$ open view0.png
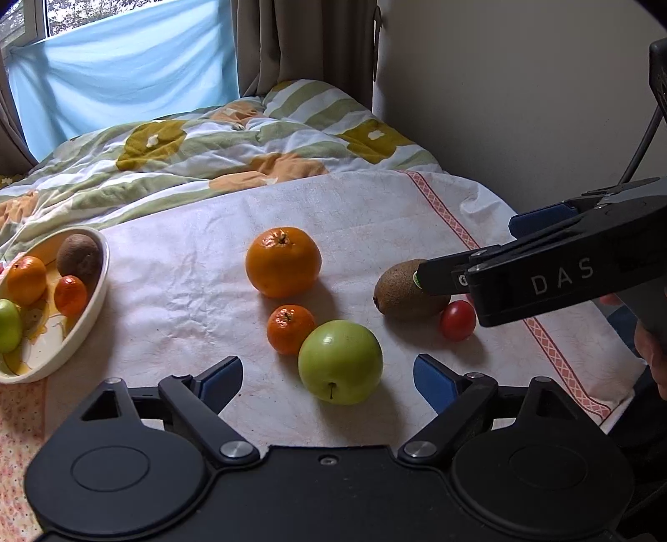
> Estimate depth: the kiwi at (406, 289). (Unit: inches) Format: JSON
{"result_in": 9.1}
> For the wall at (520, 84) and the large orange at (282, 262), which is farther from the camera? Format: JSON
{"result": "wall"}
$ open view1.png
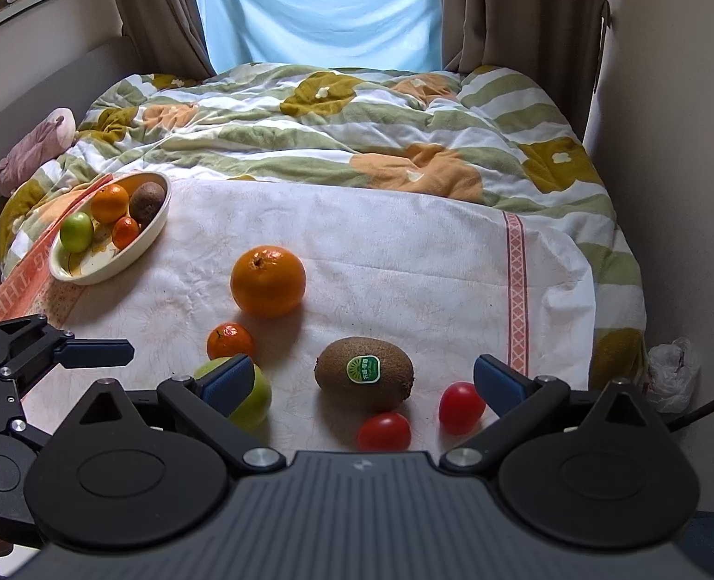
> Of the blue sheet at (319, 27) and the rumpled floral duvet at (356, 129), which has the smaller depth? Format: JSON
{"result": "rumpled floral duvet"}
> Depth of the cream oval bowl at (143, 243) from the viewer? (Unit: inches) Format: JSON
{"result_in": 12.6}
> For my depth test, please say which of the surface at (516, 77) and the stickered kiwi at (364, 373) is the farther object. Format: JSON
{"result": "surface at (516, 77)"}
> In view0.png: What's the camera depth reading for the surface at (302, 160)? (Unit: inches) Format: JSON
{"result_in": 28.5}
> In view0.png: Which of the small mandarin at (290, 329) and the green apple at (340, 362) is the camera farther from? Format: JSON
{"result": "small mandarin"}
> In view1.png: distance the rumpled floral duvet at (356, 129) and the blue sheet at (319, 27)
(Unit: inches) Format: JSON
{"result_in": 34.3}
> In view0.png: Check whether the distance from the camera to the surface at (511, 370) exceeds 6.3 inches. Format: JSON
{"result": true}
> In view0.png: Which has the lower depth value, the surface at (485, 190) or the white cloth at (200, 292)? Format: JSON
{"result": "white cloth at (200, 292)"}
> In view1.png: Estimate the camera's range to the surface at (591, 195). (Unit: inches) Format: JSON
{"result_in": 21.6}
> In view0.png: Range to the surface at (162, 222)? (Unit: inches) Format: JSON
{"result_in": 12.7}
